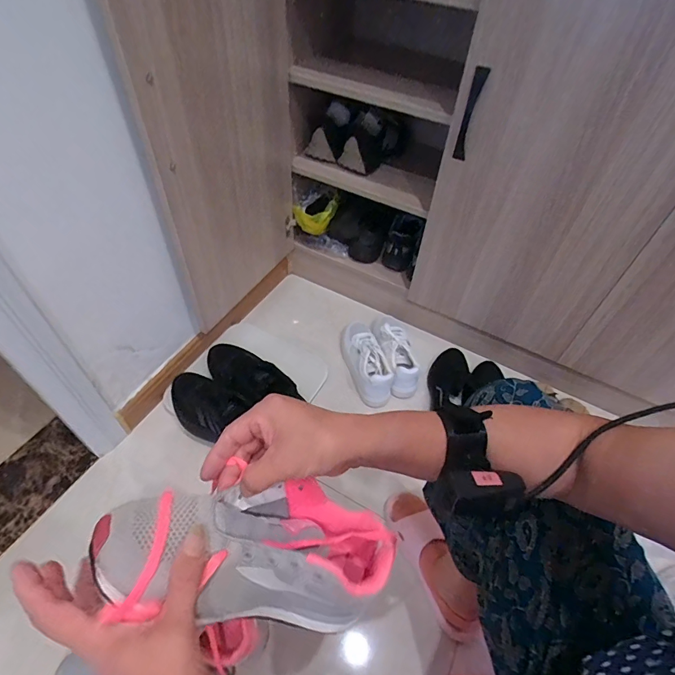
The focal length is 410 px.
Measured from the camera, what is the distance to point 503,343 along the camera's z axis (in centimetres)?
101.5

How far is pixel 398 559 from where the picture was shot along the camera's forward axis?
0.741 meters

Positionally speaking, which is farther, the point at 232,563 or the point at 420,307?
the point at 420,307

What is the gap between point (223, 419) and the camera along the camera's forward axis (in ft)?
2.744

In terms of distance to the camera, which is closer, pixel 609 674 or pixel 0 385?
pixel 609 674

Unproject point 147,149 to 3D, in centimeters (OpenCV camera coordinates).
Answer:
(-29.4, -29.1, 63.4)

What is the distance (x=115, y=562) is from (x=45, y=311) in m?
0.494

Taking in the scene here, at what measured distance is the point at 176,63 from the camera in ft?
1.976

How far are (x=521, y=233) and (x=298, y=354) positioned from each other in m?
0.581

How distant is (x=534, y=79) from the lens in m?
0.629

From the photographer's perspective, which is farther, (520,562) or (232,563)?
(520,562)

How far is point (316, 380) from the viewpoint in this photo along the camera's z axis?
1.026m

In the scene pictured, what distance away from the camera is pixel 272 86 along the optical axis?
0.815 meters

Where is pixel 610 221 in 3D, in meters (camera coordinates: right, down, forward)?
(0.467, -0.198, 0.701)

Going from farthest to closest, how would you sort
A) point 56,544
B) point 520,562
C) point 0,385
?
point 0,385 → point 56,544 → point 520,562

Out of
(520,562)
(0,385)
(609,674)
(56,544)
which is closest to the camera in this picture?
(609,674)

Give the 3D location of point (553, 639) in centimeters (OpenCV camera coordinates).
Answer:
(20.2, 28.2, 38.3)

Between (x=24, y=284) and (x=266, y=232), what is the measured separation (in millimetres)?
553

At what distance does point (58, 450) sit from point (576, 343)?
3.720ft

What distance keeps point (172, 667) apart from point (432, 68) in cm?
97.9

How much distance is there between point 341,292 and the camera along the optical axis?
1227 mm

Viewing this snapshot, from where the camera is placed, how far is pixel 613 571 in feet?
1.278

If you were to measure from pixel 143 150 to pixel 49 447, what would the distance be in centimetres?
64.6
